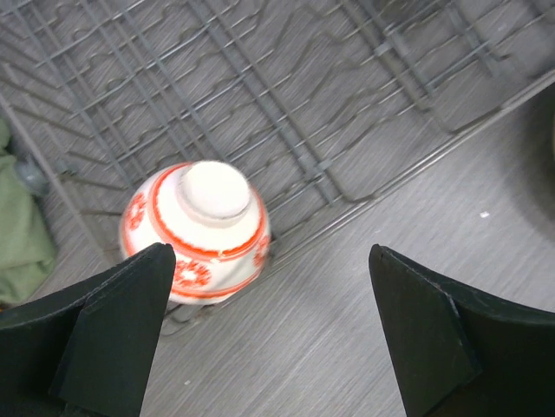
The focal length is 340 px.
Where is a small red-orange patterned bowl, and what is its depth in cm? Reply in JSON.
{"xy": [201, 208], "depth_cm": 21.4}
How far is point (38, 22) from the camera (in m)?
0.323
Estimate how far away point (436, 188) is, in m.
0.304
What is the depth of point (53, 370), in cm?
6.8
